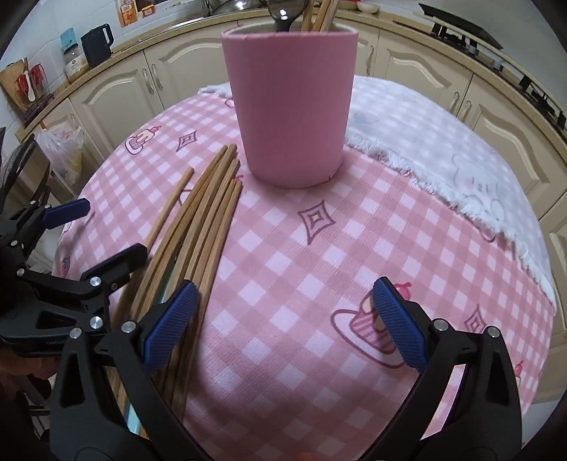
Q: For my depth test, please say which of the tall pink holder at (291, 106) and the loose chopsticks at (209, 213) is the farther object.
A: I'd go with the loose chopsticks.
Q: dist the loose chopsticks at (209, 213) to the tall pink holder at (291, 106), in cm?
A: Close to 9.0cm.
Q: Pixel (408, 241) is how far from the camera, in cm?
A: The depth is 13.4cm.
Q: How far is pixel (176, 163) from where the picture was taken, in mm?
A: About 185mm from the camera.
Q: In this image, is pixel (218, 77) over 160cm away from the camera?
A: no
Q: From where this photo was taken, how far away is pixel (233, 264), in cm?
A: Estimated at 13.2cm.
